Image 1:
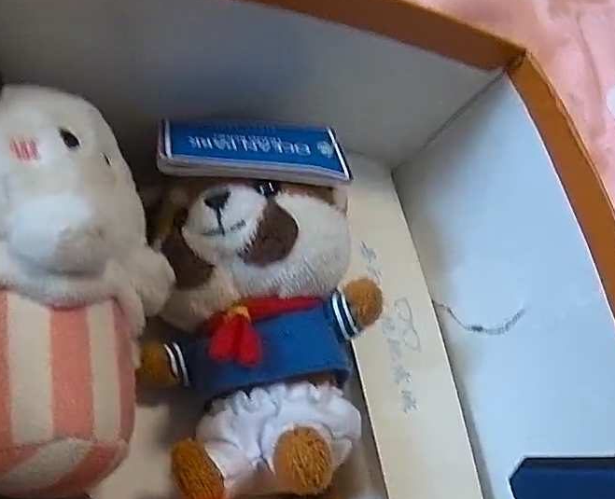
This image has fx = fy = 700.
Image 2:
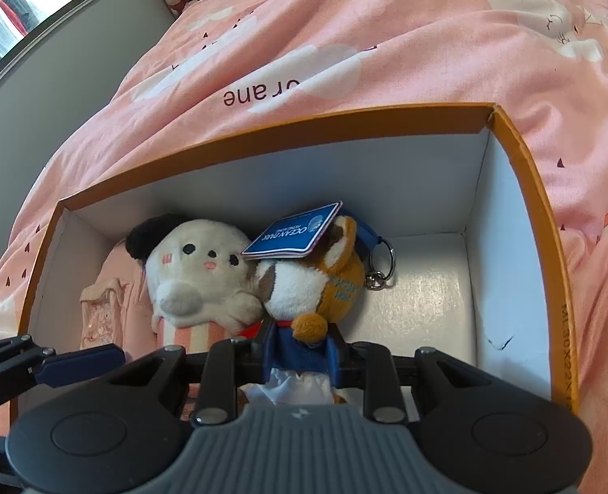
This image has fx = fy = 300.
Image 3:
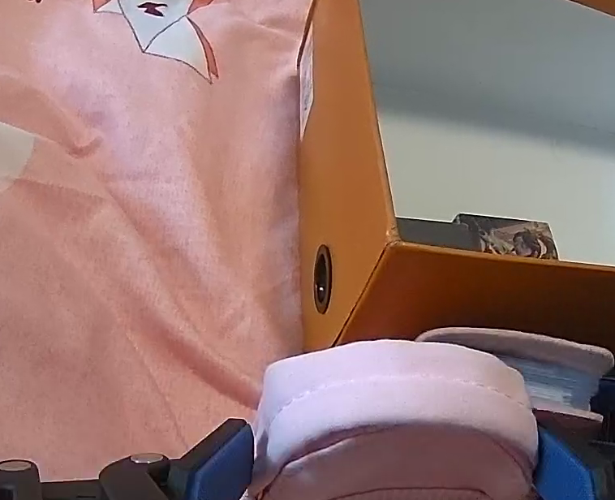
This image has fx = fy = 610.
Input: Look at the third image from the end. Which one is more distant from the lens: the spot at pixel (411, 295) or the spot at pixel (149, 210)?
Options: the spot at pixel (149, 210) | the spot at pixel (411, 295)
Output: the spot at pixel (411, 295)
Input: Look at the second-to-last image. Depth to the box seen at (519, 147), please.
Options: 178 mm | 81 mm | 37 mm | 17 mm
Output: 81 mm
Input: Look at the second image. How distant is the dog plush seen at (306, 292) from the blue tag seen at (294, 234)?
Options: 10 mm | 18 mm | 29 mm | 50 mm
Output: 29 mm
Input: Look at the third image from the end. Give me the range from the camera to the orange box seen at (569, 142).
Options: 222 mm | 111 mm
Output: 222 mm
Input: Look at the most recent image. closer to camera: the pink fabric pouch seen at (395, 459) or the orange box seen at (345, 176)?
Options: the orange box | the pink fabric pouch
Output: the pink fabric pouch
